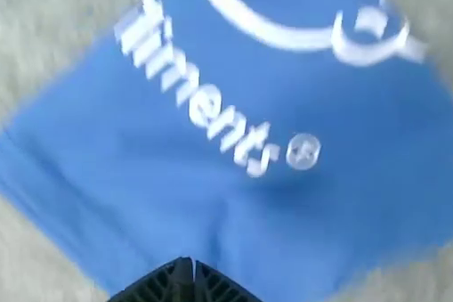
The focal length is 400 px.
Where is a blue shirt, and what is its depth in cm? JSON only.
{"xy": [218, 169], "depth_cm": 17.9}
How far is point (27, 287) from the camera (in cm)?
20.4
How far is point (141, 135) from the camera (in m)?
0.17
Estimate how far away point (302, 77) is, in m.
0.16
